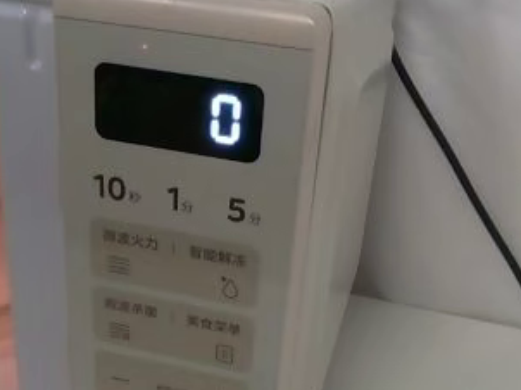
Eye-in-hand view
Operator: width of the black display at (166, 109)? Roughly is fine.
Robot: Just about 0.02 meters.
